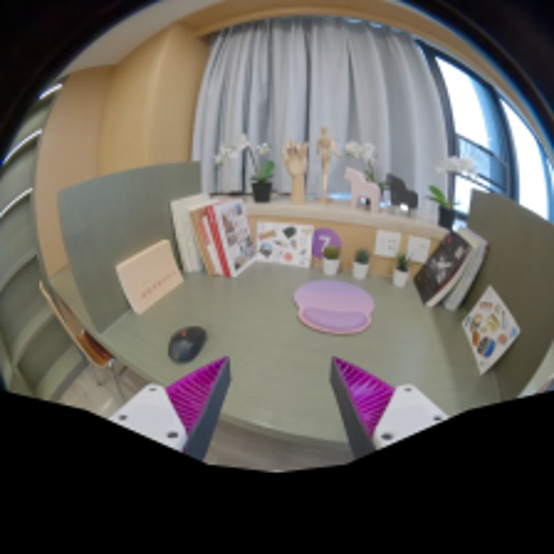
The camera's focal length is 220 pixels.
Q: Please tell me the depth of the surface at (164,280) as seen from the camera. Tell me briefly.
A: The depth of the surface at (164,280) is 0.623 metres.
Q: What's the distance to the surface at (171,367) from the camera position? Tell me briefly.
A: The surface at (171,367) sits 0.380 metres from the camera.
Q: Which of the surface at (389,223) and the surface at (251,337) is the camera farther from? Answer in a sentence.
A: As for the surface at (389,223) and the surface at (251,337), the farther away is the surface at (389,223).
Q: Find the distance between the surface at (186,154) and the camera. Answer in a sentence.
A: The camera's distance to the surface at (186,154) comes out to 1.061 metres.
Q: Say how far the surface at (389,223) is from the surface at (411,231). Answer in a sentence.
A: A string stretched from the surface at (389,223) to the surface at (411,231) would measure 0.087 metres.
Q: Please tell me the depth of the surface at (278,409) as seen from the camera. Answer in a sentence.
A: By my estimate, the surface at (278,409) is 0.313 metres from the camera.
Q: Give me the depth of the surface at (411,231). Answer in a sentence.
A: The range from the camera to the surface at (411,231) is 0.624 metres.
